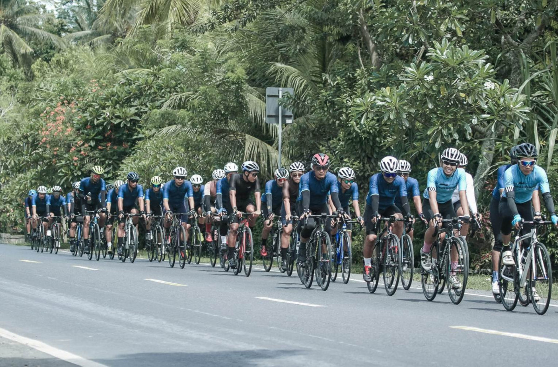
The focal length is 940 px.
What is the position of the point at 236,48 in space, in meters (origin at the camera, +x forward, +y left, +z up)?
(28.36, 1.28, 4.07)

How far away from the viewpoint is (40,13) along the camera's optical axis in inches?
2511

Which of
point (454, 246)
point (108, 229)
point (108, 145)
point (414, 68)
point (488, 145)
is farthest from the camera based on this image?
point (108, 145)

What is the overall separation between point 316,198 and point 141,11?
1035 inches

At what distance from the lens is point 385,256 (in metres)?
12.8

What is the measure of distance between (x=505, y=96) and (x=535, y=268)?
16.4 feet

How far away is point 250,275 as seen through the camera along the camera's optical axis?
1688cm

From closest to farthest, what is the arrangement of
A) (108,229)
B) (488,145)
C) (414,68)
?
(414,68)
(488,145)
(108,229)

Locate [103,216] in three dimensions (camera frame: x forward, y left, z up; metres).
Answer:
(22.19, 4.13, -0.78)

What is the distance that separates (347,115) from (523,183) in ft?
33.7

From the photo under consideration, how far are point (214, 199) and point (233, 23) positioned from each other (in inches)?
375

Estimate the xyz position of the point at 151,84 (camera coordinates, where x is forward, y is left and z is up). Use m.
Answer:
(33.12, 4.48, 3.49)

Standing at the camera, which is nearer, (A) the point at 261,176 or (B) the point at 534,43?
(B) the point at 534,43

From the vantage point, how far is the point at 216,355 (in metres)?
7.74

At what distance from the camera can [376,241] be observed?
13344mm

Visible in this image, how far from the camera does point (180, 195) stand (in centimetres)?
1989

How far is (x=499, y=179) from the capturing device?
11.6m

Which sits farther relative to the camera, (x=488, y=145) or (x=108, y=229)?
(x=108, y=229)

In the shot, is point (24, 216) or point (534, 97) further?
point (24, 216)

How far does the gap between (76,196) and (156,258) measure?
506cm

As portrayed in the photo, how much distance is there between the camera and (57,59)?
170 ft

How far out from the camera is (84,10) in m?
62.8

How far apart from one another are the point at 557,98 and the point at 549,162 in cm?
183
